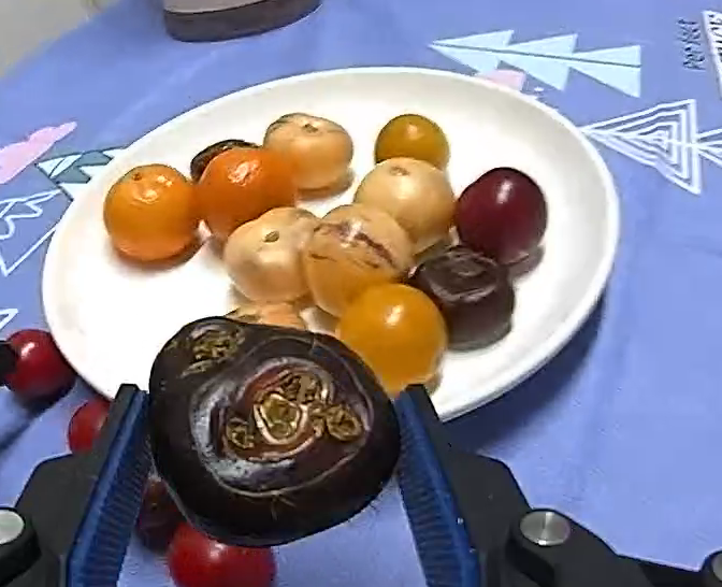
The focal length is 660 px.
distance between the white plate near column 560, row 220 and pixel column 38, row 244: 11.2 in.
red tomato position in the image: column 39, row 366
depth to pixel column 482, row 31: 19.5 in.
